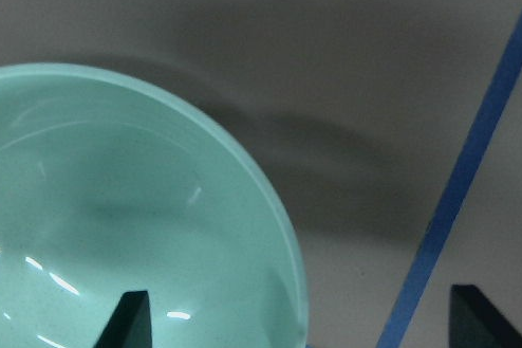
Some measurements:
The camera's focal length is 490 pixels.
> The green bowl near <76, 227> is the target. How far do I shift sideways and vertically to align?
8.7 centimeters left, 1.0 centimeters up
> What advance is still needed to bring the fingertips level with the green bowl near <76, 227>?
4.2 centimeters
